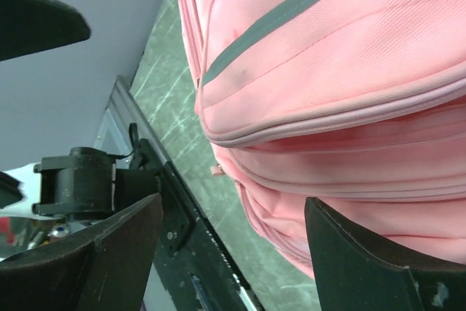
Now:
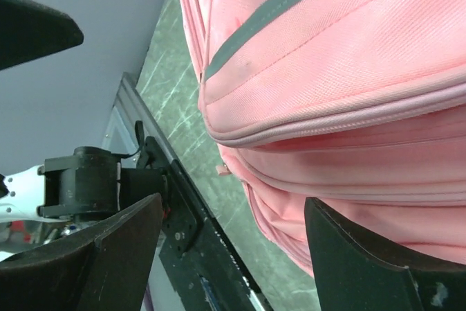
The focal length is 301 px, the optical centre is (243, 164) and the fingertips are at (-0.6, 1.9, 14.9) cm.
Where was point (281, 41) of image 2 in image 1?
[274, 53]
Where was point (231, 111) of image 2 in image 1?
[228, 114]
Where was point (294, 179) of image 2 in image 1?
[284, 178]
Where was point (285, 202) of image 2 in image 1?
[276, 201]
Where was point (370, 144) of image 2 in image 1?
[355, 146]
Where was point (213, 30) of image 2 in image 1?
[212, 40]
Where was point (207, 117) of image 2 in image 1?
[203, 119]
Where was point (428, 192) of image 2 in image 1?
[405, 190]
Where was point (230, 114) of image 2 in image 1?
[227, 117]
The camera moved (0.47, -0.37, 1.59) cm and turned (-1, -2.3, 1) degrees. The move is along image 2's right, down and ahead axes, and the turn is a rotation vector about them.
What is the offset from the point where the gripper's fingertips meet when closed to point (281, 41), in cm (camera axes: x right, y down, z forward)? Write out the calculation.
Match in image 1: (274, 53)
Lens distortion: small
Without the rotation = (274, 53) rotated by (1, 2.3, -1) degrees = (285, 46)
Shift in y = 46 − 41 = 5 px, too small to triangulate
Depth ≈ 14.0 cm
Right of the camera = (x − centre x) × depth ÷ focal length = (281 − 243) × 14.0 ÷ 301 = 1.8 cm
Down from the camera = (y − centre y) × depth ÷ focal length = (41 − 164) × 14.0 ÷ 301 = -5.7 cm
Offset = (right, down, depth) − fingertips = (1.8, -5.7, 14.0) − (-0.6, 1.9, 14.9) = (2.4, -7.6, -0.9) cm
Between the fingers? no
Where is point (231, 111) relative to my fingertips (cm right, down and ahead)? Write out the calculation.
Match in image 1: (228, 114)
Lens distortion: small
Without the rotation = (228, 114) rotated by (1, 2.3, -1) degrees = (239, 109)
Shift in x = 239 − 231 = 8 px, too small to triangulate
Depth ≈ 17.0 cm
Right of the camera = (x − centre x) × depth ÷ focal length = (231 − 243) × 17.0 ÷ 301 = -0.7 cm
Down from the camera = (y − centre y) × depth ÷ focal length = (111 − 164) × 17.0 ÷ 301 = -3.0 cm
Offset = (right, down, depth) − fingertips = (-0.7, -3.0, 17.0) − (-0.6, 1.9, 14.9) = (-0.1, -4.9, 2.1) cm
Between the fingers? no
